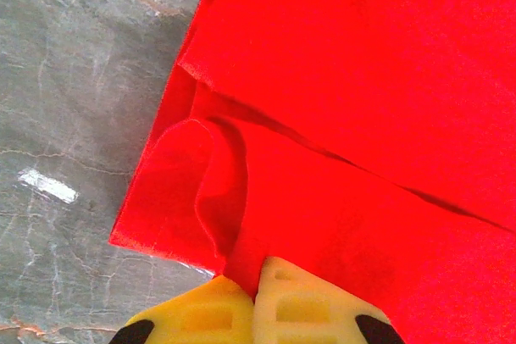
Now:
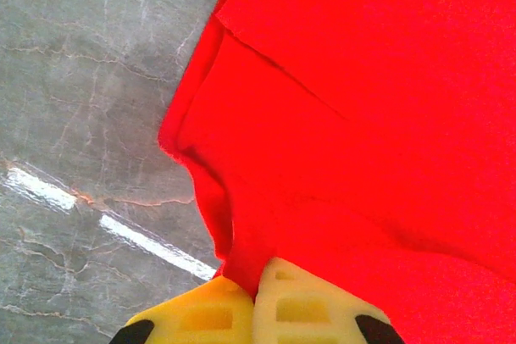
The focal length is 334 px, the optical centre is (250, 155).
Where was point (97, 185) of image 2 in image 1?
[47, 313]
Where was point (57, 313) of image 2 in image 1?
out of view
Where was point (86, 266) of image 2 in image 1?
out of view
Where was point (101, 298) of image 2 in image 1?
out of view
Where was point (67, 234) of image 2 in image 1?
out of view
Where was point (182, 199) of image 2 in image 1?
hidden
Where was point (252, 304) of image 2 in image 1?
on the gripper
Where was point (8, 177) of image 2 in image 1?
out of view
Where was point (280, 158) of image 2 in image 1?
hidden
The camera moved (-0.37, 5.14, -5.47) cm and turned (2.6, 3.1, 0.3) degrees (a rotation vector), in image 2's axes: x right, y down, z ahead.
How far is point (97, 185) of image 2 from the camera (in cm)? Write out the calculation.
Match in image 1: (47, 313)
Lens distortion: small
Without the rotation = (47, 313) rotated by (-2.6, -3.1, -0.3) degrees = (17, 339)
Parallax in y = 339 − 185 = 154 px
Pixels from centre = 339 − 155 = 184 px
Depth = (focal length × move down − pixels from centre × move ahead) ÷ parallax = (334 × 5.14 − 184 × (-5.47)) ÷ 154 = (1716.76 − (-1006.48)) ÷ 154 = 2723.24 ÷ 154 = 17.7 cm
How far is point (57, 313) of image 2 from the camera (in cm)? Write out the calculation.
Match in image 1: out of view, so can't triangulate
Depth ≈ 18.6 cm
